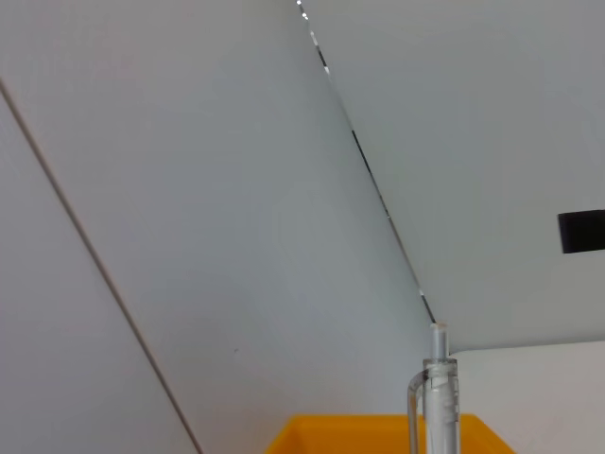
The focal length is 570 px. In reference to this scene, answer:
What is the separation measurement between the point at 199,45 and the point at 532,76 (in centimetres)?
33.2

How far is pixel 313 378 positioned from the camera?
58.5cm

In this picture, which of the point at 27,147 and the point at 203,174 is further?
the point at 203,174

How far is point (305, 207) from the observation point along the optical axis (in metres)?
0.622

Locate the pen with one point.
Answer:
(440, 402)

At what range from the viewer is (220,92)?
55.3cm

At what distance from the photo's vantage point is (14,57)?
40.7cm

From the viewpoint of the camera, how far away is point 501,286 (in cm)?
70.1

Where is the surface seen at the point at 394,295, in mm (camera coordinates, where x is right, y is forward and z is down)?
(125, 731, 84)

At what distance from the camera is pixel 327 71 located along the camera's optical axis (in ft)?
2.292

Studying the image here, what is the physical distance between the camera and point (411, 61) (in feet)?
2.111

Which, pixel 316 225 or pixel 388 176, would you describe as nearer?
pixel 316 225

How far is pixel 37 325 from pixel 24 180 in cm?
9.9

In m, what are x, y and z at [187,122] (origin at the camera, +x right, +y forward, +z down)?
(-0.097, 0.515, -0.096)

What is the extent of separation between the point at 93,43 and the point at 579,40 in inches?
17.30

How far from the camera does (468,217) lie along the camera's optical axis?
2.248ft

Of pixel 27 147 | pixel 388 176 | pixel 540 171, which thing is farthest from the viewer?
pixel 388 176

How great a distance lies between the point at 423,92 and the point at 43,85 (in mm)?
403
